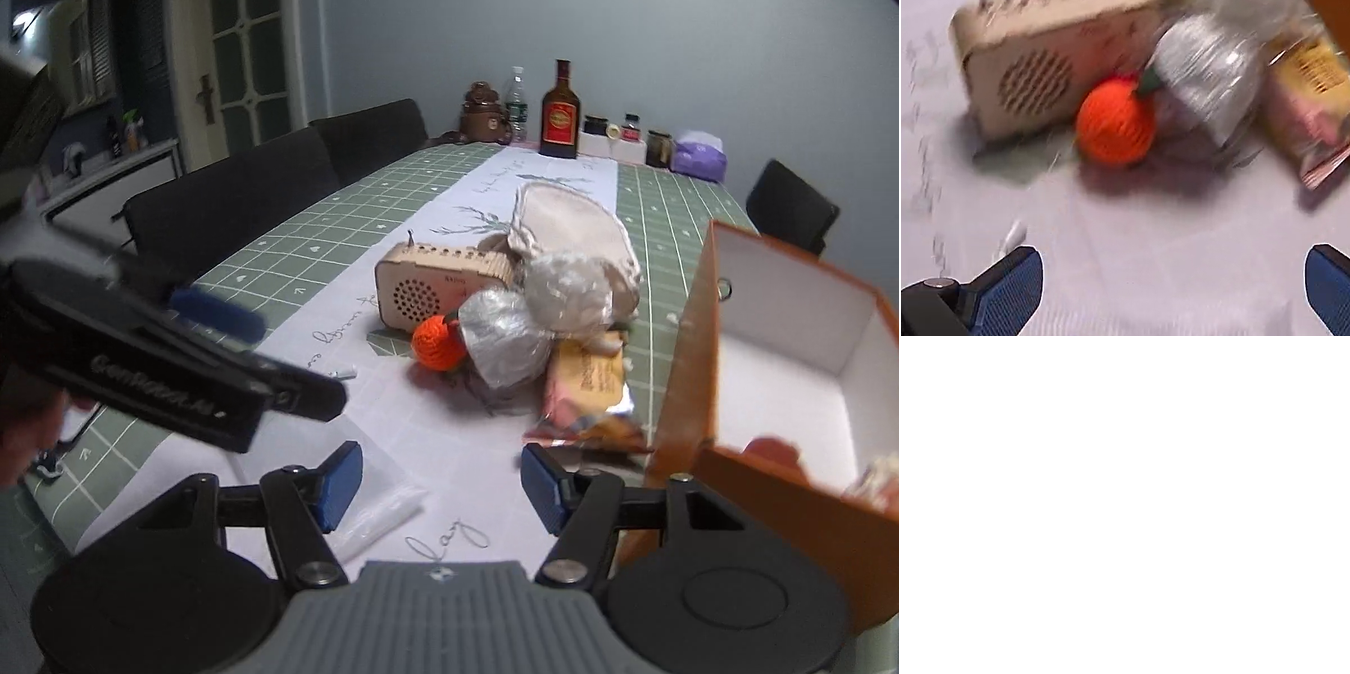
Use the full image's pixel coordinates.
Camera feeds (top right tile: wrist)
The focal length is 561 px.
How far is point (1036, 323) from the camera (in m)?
0.240
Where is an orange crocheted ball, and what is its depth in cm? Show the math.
Position in the image: (1115, 123)
Edge pixels: (1115, 77), (1115, 167)
Apparent span = 167 - 77 = 90 px
Physical span ~ 4.6 cm
Depth = focal length * physical span / apparent span = 561 * 4.6 / 90 = 28.7 cm
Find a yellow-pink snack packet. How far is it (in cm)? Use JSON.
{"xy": [1328, 103], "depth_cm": 30.4}
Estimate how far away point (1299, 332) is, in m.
0.244
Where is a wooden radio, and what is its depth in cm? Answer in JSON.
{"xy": [1052, 56], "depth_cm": 28.7}
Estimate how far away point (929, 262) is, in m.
0.255
